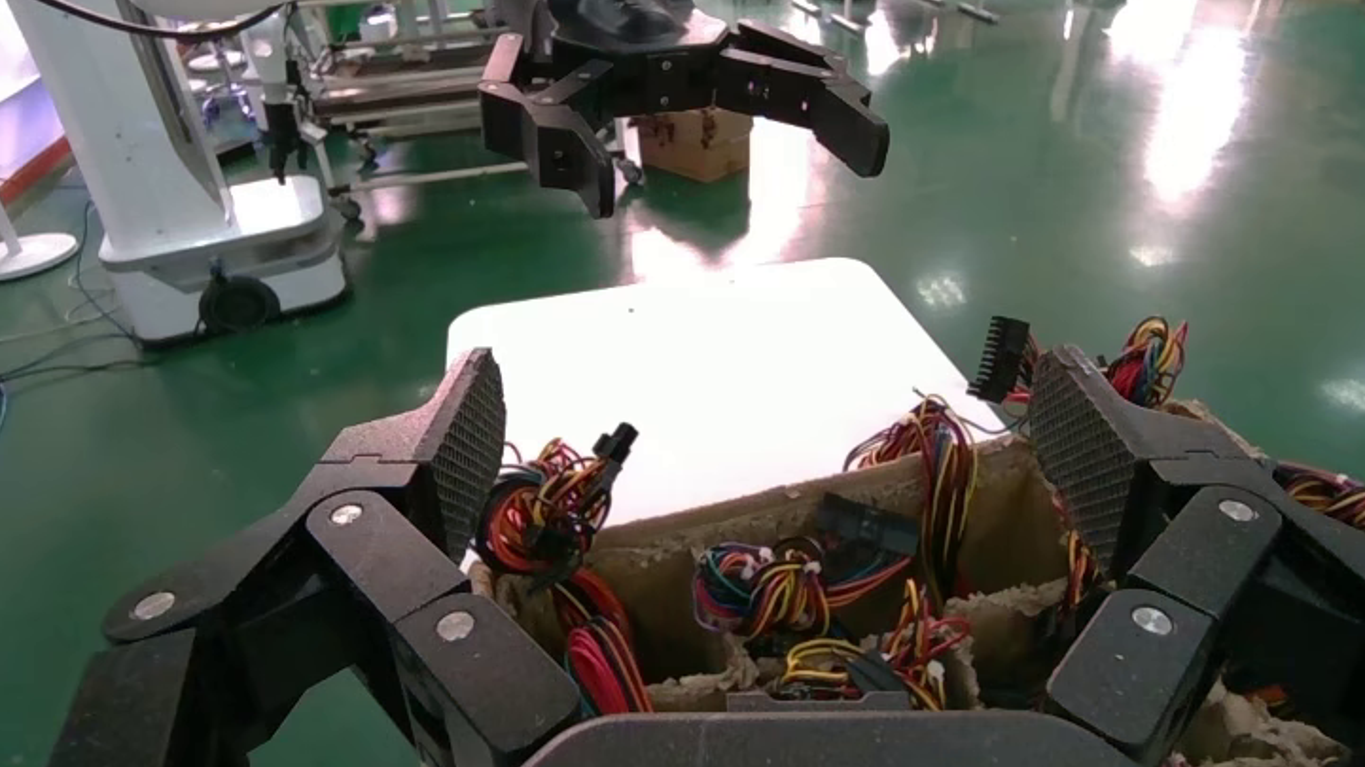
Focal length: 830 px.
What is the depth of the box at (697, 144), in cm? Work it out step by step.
Actual span ≈ 45.6 cm
Endpoints: (640, 144), (748, 144)
Span in the image = 748 − 640 = 108 px
Distance = focal length × actual span / span in the image = 830 × 45.6 / 108 = 350.4 cm
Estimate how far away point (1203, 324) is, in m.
2.37
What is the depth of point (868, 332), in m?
1.03
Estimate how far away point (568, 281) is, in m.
2.67
